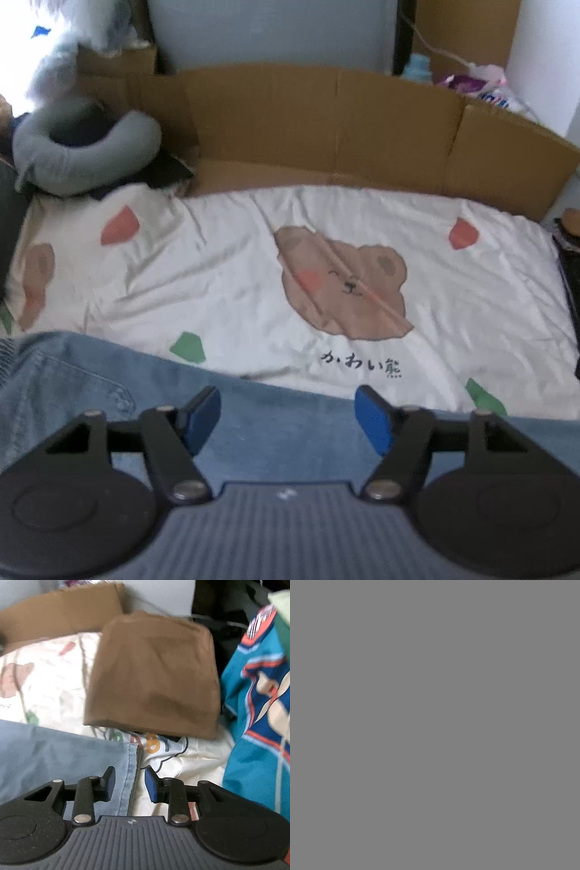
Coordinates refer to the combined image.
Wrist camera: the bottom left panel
Input: Which lies at the greater depth: the point at (x=39, y=648) or the jeans @ (x=45, y=749)?
Output: The point at (x=39, y=648)
Input: farther from camera: the point at (x=264, y=751) or the point at (x=255, y=708)?
Output: The point at (x=255, y=708)
Input: Depth estimate for the point at (x=43, y=646), please.
Output: ~53.0 centimeters
Input: Let me know the depth of the point at (x=242, y=691).
Output: ~27.3 centimeters
Input: What's the depth of the point at (x=248, y=711) in this frame?
Output: ~25.7 centimeters
